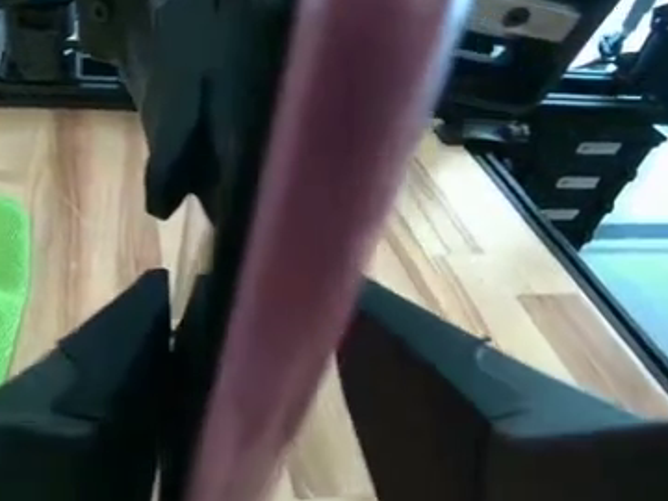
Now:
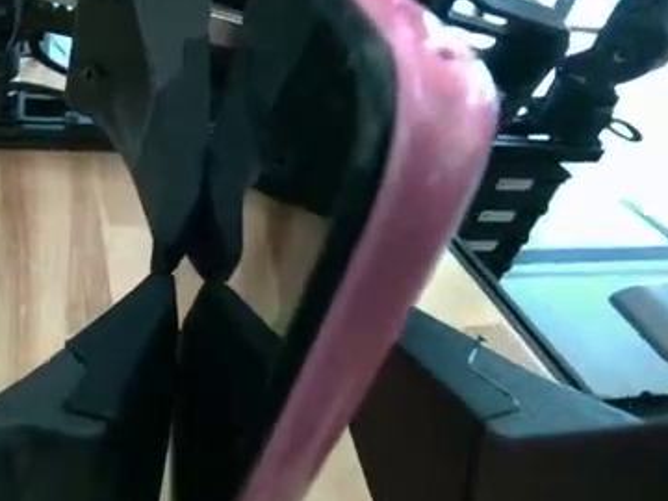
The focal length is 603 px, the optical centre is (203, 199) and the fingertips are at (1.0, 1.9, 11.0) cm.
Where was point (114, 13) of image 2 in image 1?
out of view
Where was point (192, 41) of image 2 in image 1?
out of view
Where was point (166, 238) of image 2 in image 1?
[165, 165]
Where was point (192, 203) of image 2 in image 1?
[190, 130]
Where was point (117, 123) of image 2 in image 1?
[130, 64]
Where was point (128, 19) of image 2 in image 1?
out of view
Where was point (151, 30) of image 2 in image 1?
out of view
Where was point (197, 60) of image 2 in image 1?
out of view
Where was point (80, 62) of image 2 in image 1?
out of view
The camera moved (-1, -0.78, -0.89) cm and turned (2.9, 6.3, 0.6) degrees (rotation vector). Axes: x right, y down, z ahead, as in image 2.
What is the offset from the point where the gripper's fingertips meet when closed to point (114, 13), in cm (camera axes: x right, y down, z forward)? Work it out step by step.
Match in image 1: out of view, so can't triangulate
Depth by eye ≈ 14.2 cm
Right of the camera = (x - centre x) * depth / focal length = (114 - 203) * 14.2 / 603 = -2.1 cm
Down from the camera = (y - centre y) * depth / focal length = (13 - 199) * 14.2 / 603 = -4.4 cm
From the fingertips = (right, down, depth) - fingertips = (-2.1, -4.4, 14.2) - (1.0, 1.9, 11.0) = (-3.1, -6.3, 3.2) cm
Between the fingers? no
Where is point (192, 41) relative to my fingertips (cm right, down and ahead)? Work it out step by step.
Match in image 1: out of view, so can't triangulate
Depth by eye ≈ 13.0 cm
Right of the camera = (x - centre x) * depth / focal length = (192 - 203) * 13.0 / 603 = -0.2 cm
Down from the camera = (y - centre y) * depth / focal length = (41 - 199) * 13.0 / 603 = -3.4 cm
From the fingertips = (right, down, depth) - fingertips = (-0.2, -3.4, 13.0) - (1.0, 1.9, 11.0) = (-1.2, -5.3, 2.0) cm
Between the fingers? no
